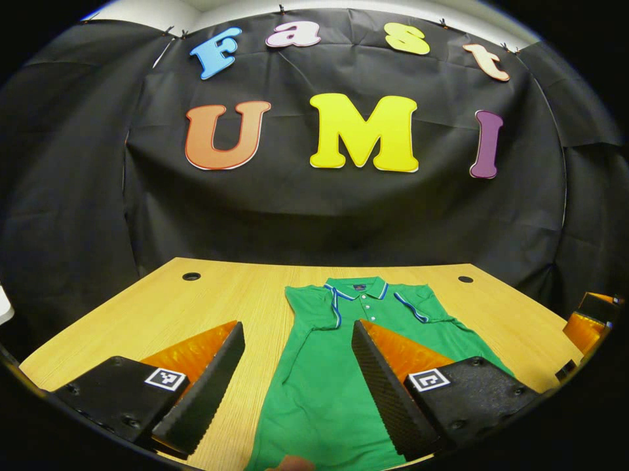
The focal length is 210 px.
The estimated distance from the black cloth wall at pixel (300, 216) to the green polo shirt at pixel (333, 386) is 524 millimeters.
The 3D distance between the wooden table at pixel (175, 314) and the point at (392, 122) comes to 837 millimeters.
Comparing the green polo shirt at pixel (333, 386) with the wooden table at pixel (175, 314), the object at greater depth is the wooden table.
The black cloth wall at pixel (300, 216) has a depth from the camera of 640 millimeters.
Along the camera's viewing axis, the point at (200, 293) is 450 millimeters out.
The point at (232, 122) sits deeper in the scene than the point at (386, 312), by 161 millimeters.
